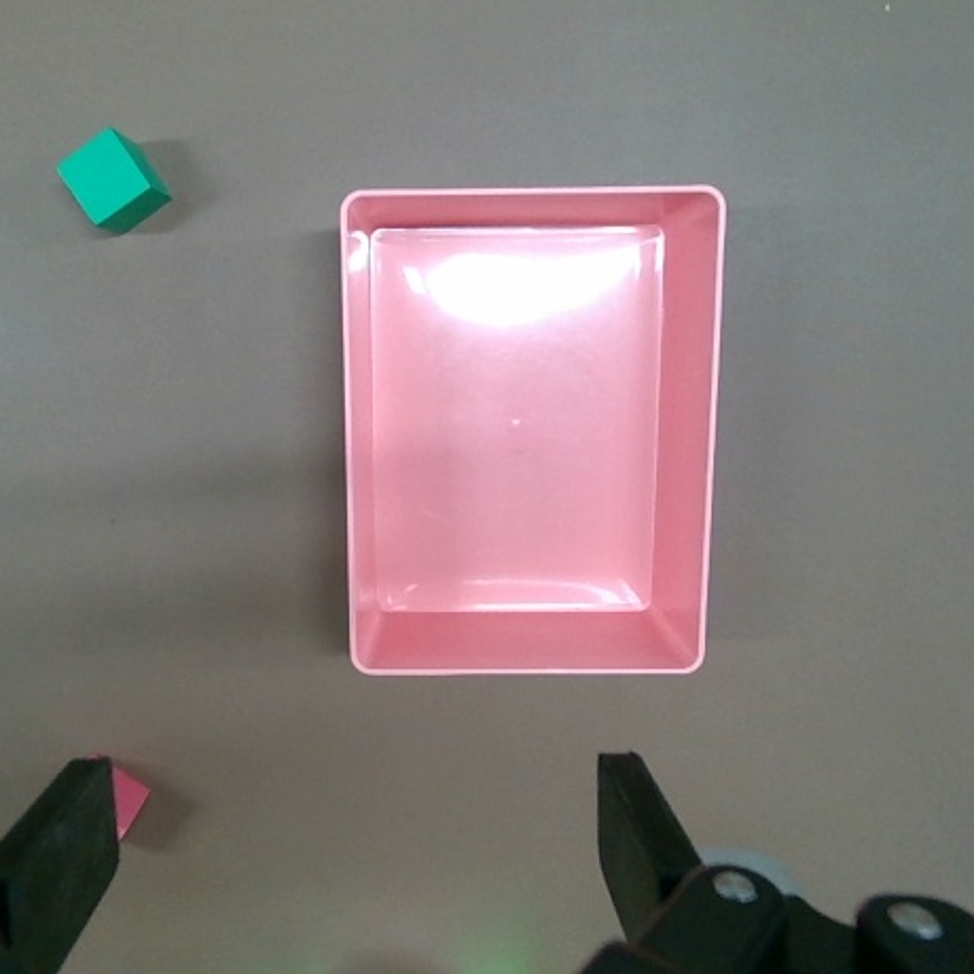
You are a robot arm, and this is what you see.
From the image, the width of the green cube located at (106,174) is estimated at 2.2 inches.
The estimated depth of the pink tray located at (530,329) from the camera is 24.5 inches.
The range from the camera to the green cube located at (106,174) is 22.2 inches.
